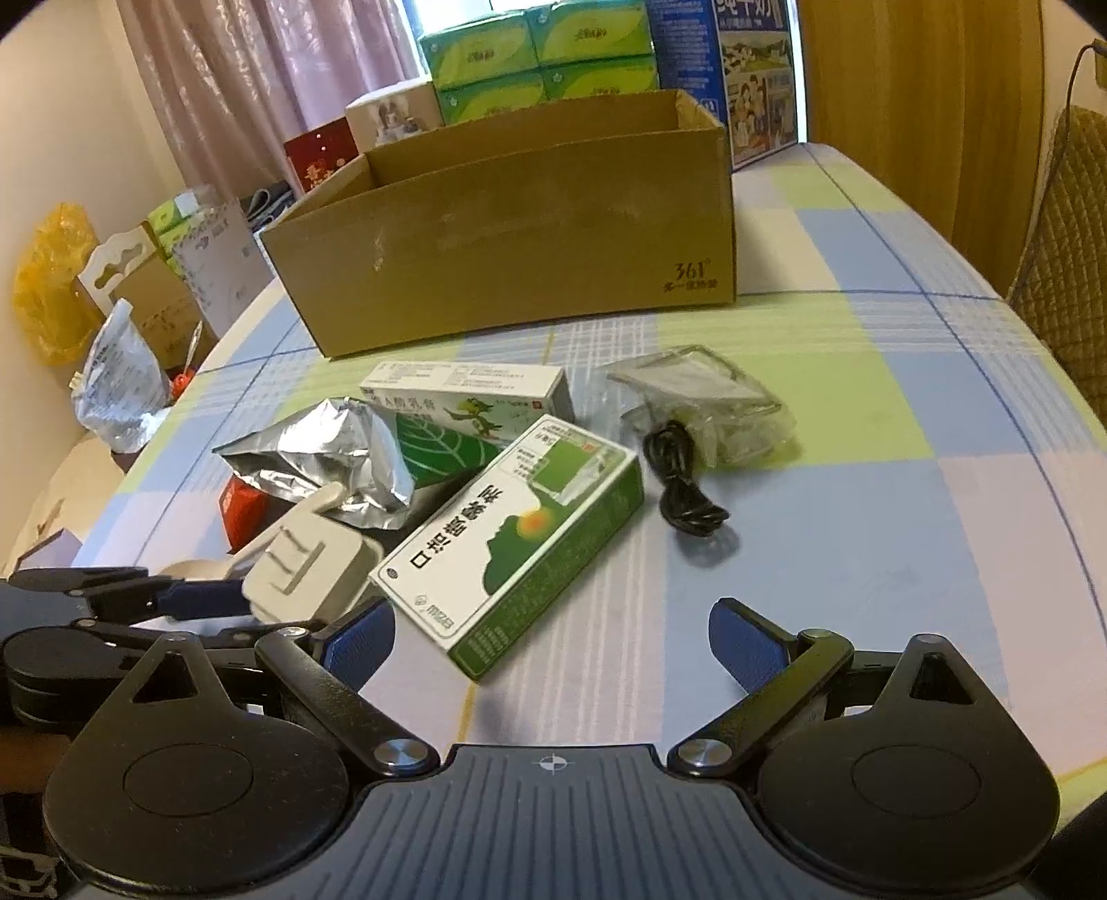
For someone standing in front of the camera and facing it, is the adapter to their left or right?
right

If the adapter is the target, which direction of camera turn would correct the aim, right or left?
left

